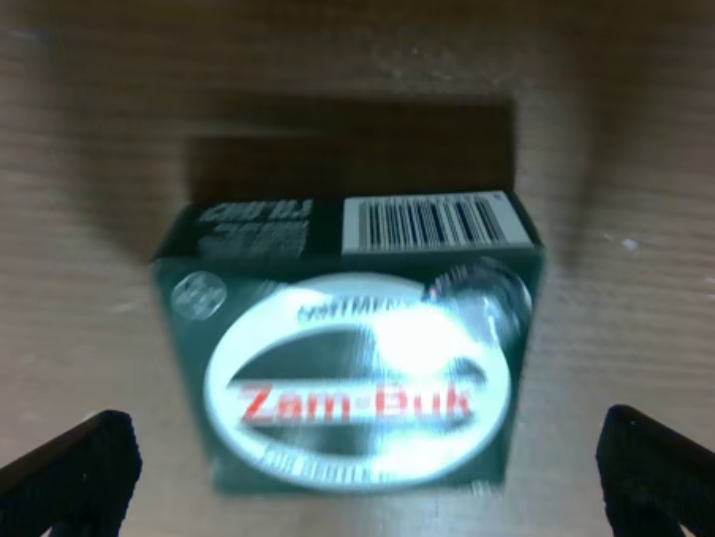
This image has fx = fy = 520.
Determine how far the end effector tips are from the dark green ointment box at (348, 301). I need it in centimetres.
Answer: about 2.9 cm
